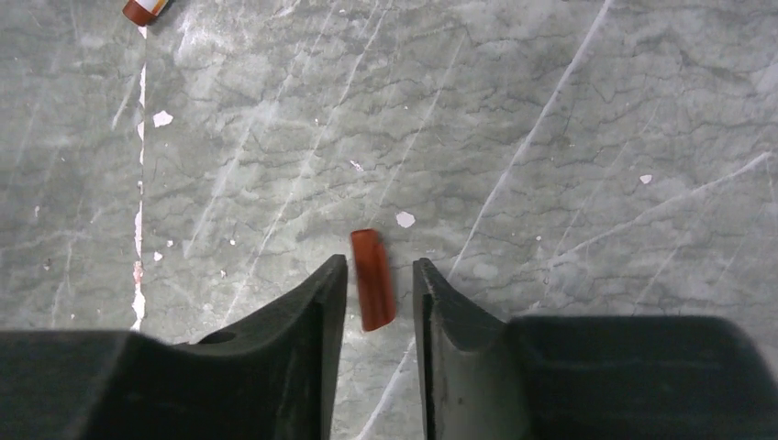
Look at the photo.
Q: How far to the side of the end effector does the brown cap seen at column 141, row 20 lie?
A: Left 9.7 cm.
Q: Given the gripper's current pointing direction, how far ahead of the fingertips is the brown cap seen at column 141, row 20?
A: 8.1 cm.
